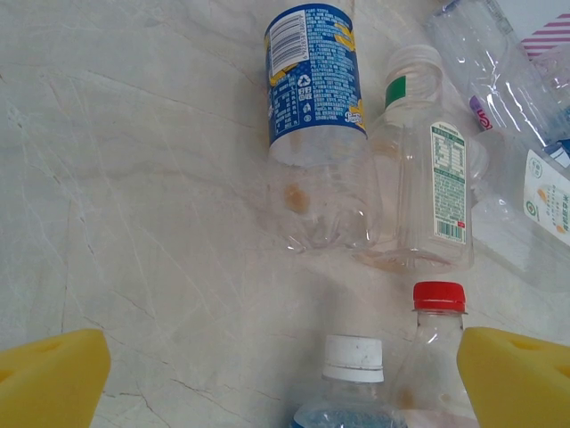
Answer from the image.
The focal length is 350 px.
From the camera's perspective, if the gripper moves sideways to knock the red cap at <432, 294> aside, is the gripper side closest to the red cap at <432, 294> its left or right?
right
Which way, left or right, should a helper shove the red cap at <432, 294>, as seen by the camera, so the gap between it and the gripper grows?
right
